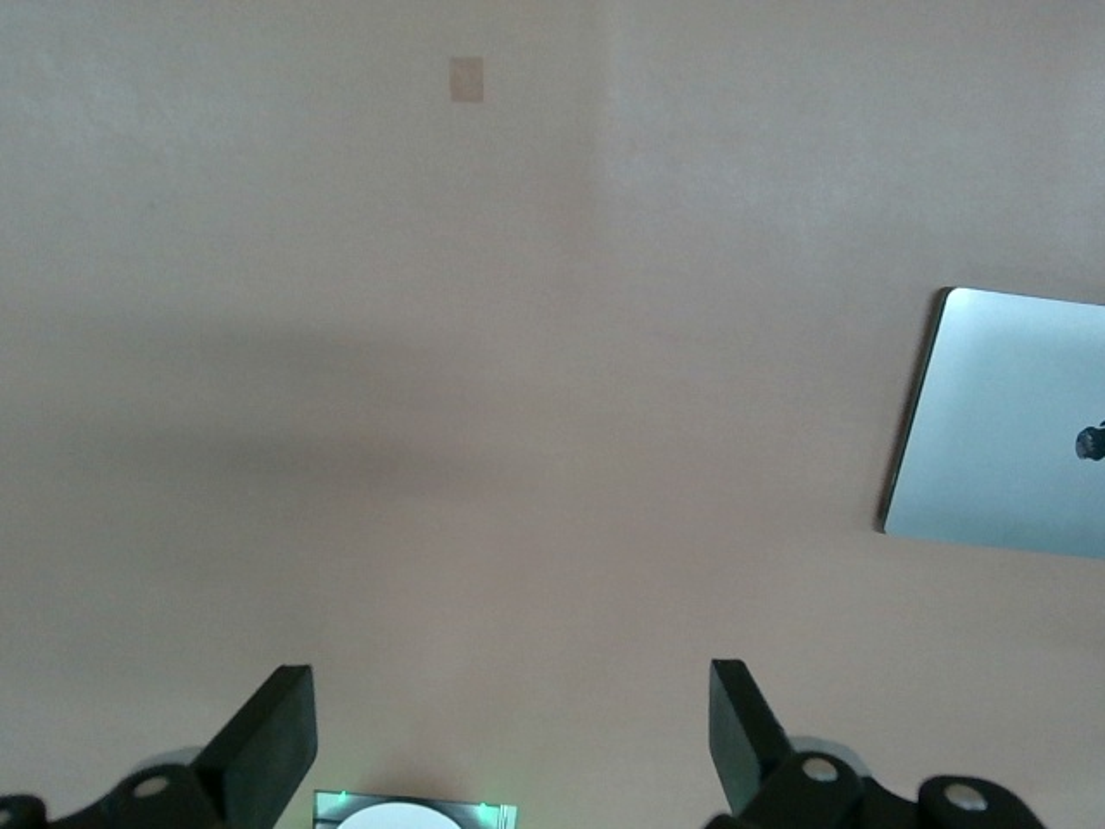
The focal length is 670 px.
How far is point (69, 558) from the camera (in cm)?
56.7
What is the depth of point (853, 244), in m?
0.508
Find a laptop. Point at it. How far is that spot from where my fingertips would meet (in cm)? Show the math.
Where the fingertips would meet: at (515, 675), depth ≈ 16.4 cm
Laptop: at (998, 467), depth ≈ 55.2 cm
Ahead = object depth − fingertip depth = 55.2 − 16.4 = 38.8 cm
Right of the fingertips ≈ 37.7 cm
Down from the fingertips ≈ -2.5 cm
Distance = √(ahead² + right² + down²) = √(38.8² + 37.7² + (-2.5)²) = 54.2 cm
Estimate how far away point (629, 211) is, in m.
0.499
